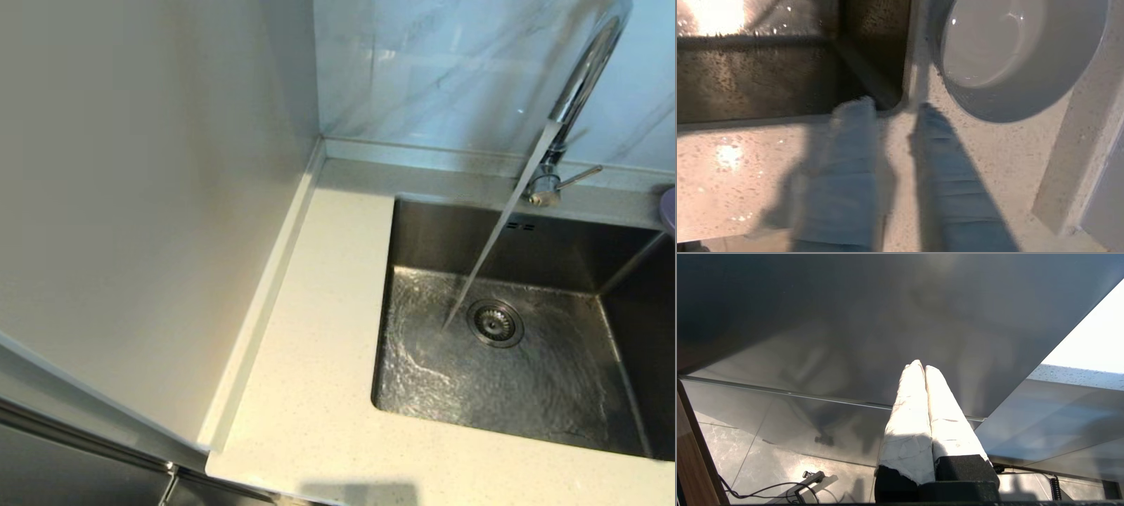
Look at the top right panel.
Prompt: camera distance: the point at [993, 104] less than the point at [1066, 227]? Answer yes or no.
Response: yes

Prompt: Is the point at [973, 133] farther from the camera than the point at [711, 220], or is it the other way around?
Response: The point at [973, 133] lies farther out.

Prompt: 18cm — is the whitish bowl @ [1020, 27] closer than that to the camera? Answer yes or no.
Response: no

